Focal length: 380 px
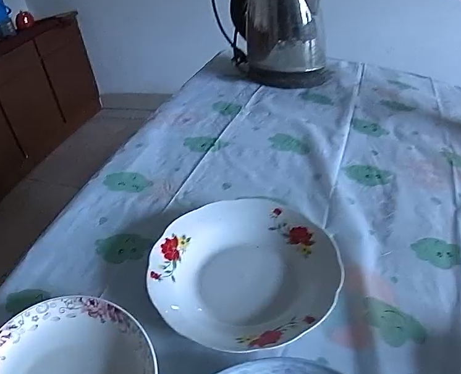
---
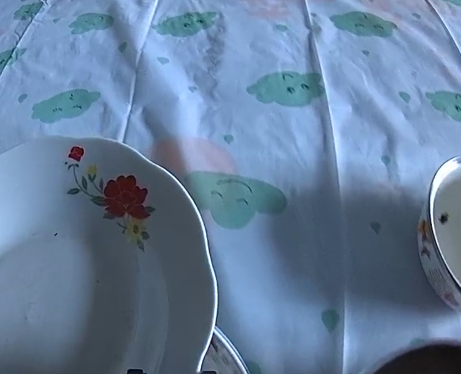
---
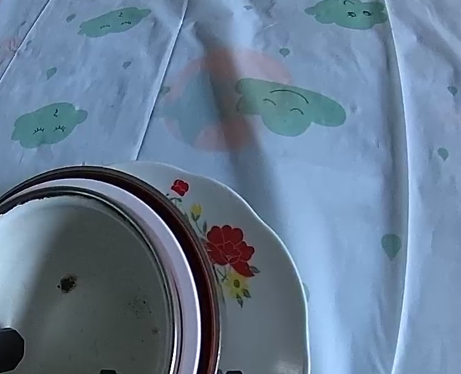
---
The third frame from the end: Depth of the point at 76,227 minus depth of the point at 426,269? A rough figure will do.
73 mm
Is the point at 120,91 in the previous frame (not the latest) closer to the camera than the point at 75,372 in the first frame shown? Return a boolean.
false
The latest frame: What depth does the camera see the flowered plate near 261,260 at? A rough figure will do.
156 mm
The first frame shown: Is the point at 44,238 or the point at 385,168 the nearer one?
the point at 44,238
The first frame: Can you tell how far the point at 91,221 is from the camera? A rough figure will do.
439 mm
